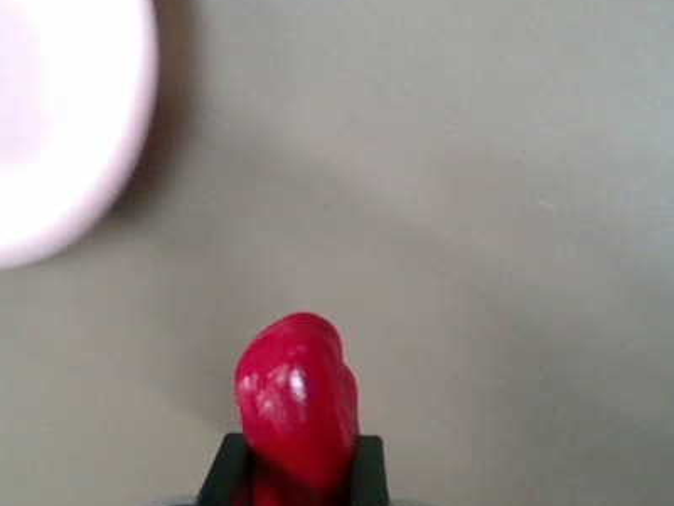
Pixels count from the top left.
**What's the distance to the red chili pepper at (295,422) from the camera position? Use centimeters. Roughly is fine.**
14

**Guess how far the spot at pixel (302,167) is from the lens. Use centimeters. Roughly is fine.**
26

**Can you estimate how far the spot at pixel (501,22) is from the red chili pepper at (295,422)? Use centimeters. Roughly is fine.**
17

